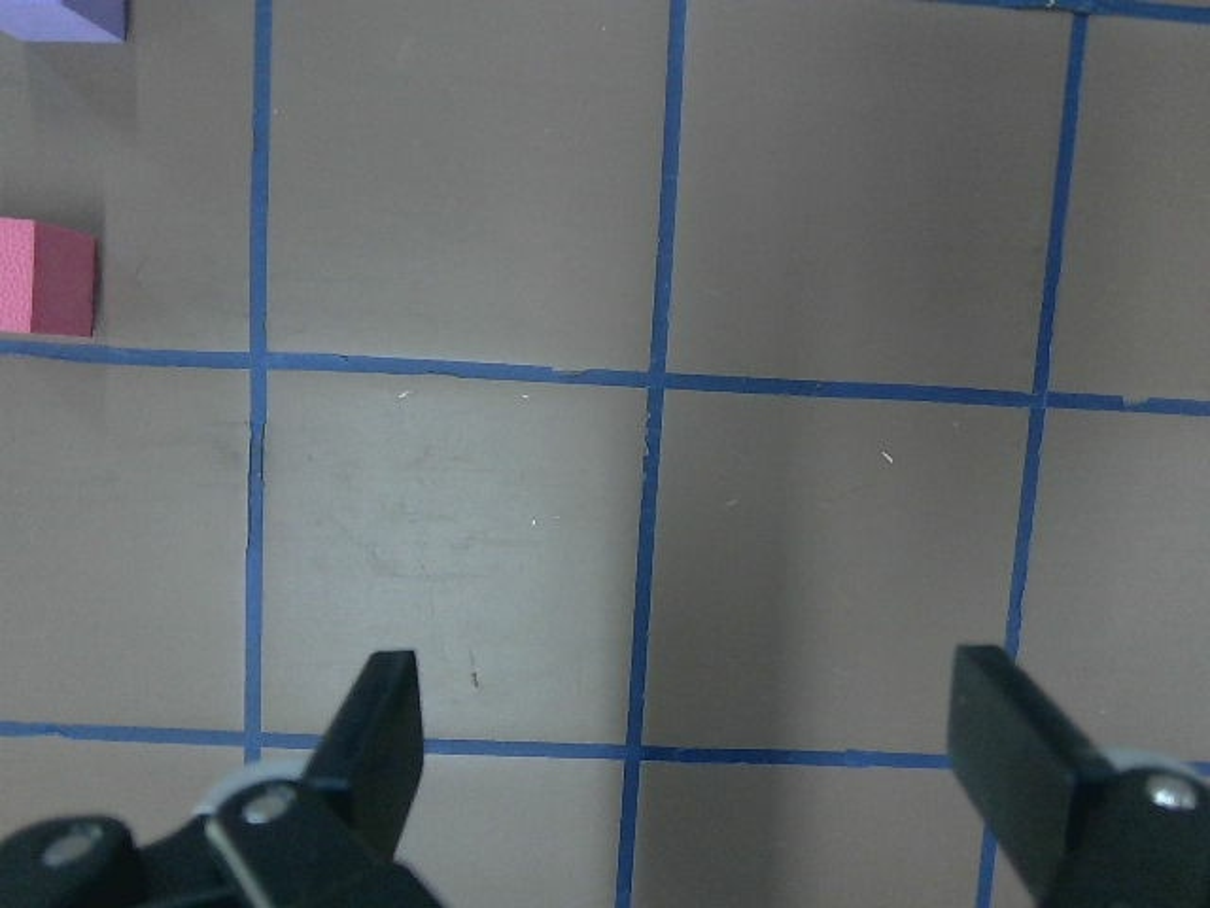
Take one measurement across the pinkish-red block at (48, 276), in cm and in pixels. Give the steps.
Real span ≈ 6.0 cm
Endpoints: (48, 226), (48, 333)
Span in the image = 333 − 226 = 107 px
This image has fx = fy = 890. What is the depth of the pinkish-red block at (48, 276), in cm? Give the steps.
Depth = focal length × real span / span in the image = 890 × 6.0 / 107 = 49.9 cm
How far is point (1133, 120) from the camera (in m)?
0.54
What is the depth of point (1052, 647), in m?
0.57
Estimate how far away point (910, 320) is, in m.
0.54
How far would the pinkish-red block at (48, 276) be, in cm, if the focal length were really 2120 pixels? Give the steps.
Depth = focal length × real span / span in the image = 2120 × 6.0 / 107 = 118.9 cm
